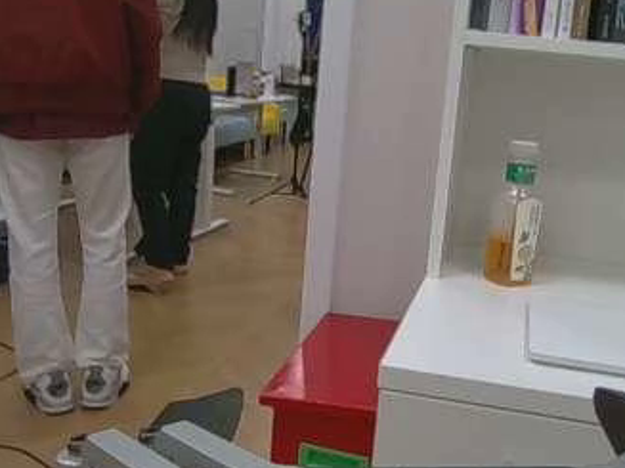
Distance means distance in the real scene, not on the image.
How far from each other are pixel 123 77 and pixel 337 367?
1147 mm

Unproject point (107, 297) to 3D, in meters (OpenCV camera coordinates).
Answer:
(-0.573, 0.179, 2.195)

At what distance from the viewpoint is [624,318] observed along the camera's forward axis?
2.957 ft

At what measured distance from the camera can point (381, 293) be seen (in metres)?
1.363

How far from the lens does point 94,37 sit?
1.885 m

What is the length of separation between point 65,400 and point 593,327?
1.727 meters

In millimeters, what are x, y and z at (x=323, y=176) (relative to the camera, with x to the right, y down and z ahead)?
(21, -93, 1231)

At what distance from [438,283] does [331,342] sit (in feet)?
0.884

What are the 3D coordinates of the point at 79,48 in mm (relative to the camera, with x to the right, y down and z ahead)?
(-555, -445, 1859)

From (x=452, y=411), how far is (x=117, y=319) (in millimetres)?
1652

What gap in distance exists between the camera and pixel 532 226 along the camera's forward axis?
1030mm

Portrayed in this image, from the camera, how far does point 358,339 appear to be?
1252 millimetres

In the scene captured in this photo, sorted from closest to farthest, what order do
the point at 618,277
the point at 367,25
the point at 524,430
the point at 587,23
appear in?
the point at 524,430 < the point at 587,23 < the point at 618,277 < the point at 367,25

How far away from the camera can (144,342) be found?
2.795 meters

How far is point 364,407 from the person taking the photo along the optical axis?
3.284 ft

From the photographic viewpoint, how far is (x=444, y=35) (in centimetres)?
122.6

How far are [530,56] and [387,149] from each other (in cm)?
28.7

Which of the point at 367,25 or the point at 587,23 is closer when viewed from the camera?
the point at 587,23

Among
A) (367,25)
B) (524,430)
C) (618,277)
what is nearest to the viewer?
(524,430)

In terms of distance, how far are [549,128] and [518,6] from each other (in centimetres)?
25.4

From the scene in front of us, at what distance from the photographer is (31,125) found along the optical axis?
195.3cm
